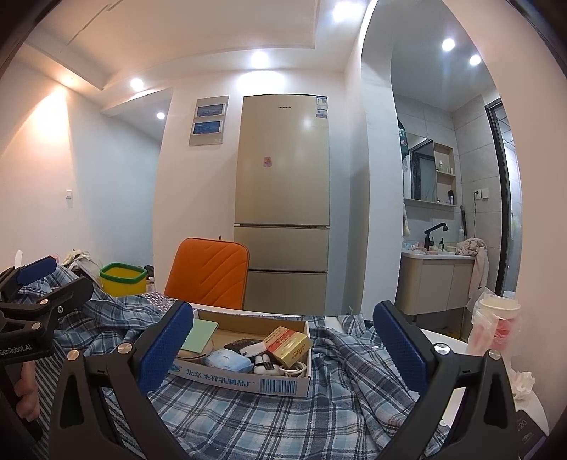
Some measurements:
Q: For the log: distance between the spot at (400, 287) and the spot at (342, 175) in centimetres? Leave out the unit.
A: 97
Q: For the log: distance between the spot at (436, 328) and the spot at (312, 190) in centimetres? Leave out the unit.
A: 184
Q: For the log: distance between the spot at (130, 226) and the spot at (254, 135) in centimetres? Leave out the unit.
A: 272
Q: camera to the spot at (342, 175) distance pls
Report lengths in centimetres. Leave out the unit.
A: 165
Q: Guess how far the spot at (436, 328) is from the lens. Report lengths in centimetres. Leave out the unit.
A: 162
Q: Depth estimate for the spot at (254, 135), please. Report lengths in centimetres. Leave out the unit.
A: 115
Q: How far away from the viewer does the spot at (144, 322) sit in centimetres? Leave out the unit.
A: 37
